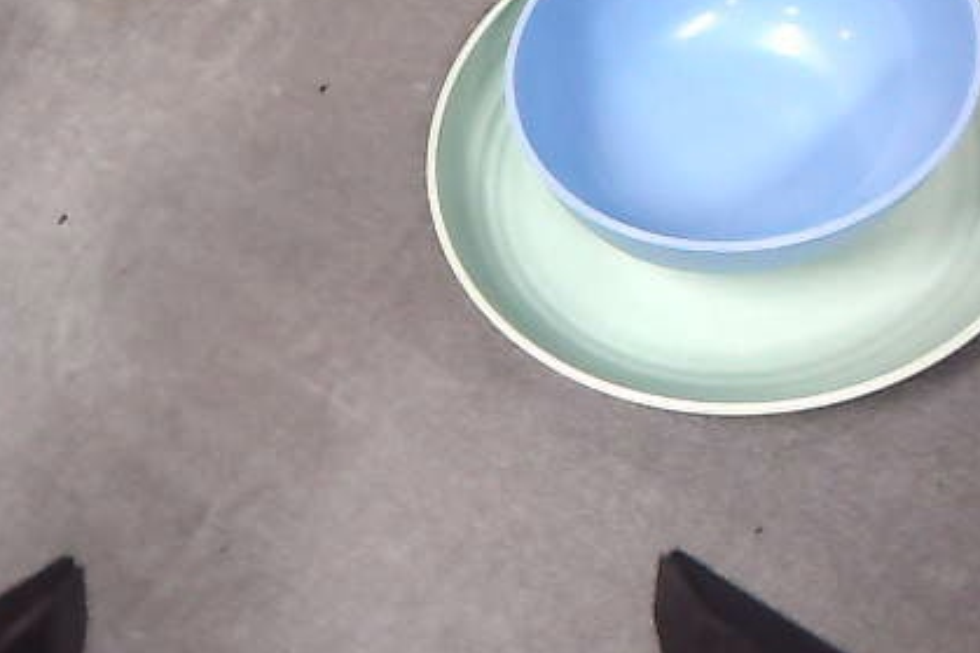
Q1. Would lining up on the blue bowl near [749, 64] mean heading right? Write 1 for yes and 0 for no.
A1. 1

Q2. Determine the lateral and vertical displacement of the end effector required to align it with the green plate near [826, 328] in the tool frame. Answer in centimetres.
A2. 14.3 centimeters right, 4.6 centimeters down.

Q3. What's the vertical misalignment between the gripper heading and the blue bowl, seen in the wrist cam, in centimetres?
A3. 2.5 centimeters up.

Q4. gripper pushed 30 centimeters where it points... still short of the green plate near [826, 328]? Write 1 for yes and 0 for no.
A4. 0

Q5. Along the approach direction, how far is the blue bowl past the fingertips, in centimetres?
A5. 28.8 centimeters.

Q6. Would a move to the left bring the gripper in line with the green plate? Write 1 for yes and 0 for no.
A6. 0

